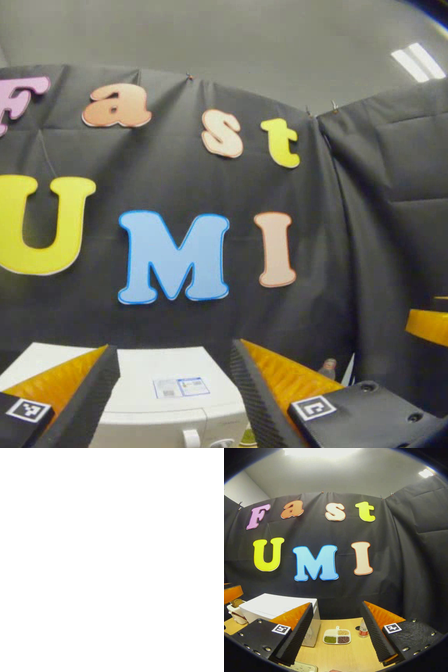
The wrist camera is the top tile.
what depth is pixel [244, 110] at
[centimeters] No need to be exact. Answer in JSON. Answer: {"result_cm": 116}
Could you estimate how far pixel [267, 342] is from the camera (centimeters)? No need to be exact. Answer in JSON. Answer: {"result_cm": 85}
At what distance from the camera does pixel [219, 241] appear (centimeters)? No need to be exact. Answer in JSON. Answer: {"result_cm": 87}
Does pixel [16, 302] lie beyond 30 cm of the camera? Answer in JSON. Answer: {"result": true}
